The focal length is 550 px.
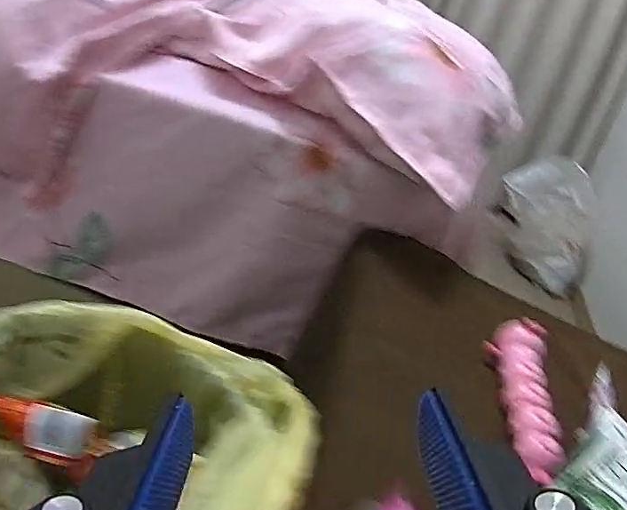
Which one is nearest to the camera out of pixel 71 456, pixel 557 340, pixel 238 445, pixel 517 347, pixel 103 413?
pixel 71 456

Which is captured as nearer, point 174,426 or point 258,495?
point 174,426

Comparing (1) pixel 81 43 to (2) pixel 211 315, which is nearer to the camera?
(1) pixel 81 43

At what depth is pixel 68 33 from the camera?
18.98 inches

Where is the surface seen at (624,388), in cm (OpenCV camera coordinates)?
(30.0, 12.6, 45.3)

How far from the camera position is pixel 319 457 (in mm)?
269

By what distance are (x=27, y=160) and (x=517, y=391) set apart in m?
0.508

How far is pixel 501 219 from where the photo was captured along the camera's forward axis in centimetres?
224.2

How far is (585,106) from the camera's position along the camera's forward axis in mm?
2036

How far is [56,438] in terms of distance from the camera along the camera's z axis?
237 millimetres

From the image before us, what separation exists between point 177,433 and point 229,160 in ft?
1.423

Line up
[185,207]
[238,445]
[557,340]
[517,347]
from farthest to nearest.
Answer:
[185,207]
[557,340]
[517,347]
[238,445]

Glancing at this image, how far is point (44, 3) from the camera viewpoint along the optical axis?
45.6 centimetres

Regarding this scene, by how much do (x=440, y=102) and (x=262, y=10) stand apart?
22.9 centimetres

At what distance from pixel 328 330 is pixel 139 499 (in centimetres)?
31.1

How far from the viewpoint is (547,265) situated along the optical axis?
5.828 feet

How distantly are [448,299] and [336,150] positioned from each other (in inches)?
6.63

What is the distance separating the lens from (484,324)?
44.2cm

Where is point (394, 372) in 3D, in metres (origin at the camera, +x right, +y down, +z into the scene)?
(0.053, 0.077, 0.349)

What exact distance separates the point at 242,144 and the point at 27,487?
0.366m

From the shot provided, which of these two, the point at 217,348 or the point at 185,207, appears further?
the point at 185,207

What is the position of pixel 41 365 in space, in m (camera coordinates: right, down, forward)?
(-0.156, 0.062, 0.280)

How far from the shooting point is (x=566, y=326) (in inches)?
19.80
